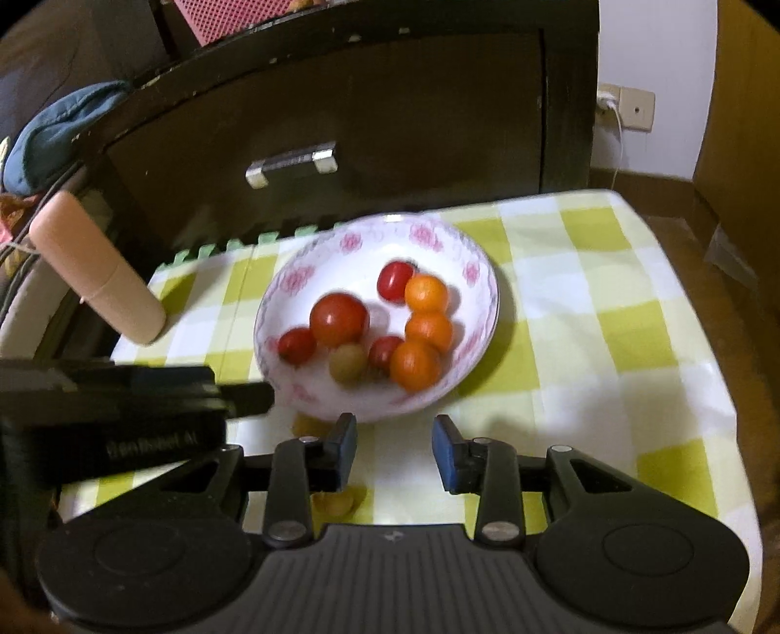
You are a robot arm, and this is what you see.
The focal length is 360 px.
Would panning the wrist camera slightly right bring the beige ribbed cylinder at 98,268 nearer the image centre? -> no
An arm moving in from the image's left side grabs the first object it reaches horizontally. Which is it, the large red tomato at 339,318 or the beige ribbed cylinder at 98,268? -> the beige ribbed cylinder
